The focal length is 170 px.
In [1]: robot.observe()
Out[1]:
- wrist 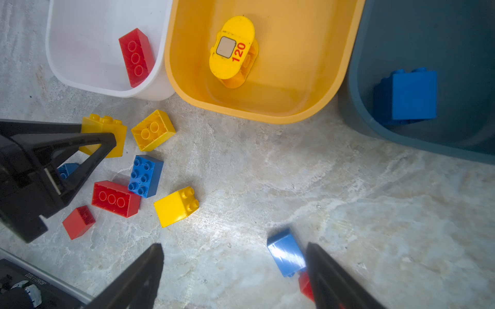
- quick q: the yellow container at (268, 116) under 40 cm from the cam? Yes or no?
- yes
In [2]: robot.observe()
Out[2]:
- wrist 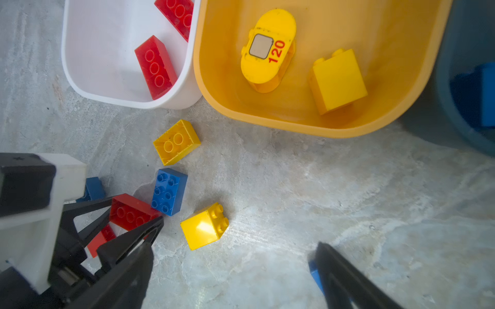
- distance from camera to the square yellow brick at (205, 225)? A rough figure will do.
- 19 cm
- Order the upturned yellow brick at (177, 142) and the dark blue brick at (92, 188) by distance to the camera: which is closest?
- the upturned yellow brick
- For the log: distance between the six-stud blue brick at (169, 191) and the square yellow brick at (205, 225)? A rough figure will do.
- 6 cm
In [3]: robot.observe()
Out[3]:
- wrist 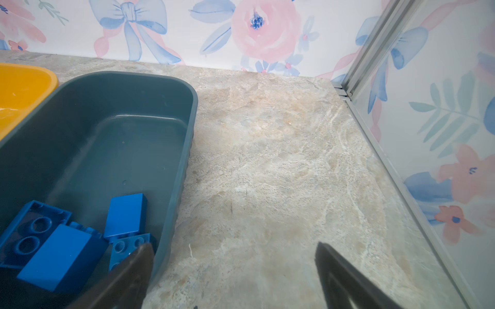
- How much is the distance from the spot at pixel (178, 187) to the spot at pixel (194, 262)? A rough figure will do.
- 8 cm
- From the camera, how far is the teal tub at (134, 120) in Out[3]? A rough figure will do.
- 27 cm
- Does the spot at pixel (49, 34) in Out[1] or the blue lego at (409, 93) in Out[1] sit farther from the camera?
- the spot at pixel (49, 34) in Out[1]
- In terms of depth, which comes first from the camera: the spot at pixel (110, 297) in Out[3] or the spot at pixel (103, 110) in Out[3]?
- the spot at pixel (110, 297) in Out[3]
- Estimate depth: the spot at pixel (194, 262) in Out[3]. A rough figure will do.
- 17 cm
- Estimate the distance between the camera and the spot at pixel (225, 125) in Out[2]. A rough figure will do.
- 21 cm
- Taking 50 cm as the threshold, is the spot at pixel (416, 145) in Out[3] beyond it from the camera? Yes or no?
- no
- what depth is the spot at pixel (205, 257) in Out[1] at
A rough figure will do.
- 24 cm
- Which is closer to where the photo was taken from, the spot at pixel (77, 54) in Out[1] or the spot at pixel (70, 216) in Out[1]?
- the spot at pixel (77, 54) in Out[1]
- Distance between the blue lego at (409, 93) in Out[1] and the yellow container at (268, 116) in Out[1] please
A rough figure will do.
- 13 cm
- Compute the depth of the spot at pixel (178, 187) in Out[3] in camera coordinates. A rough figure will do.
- 14 cm
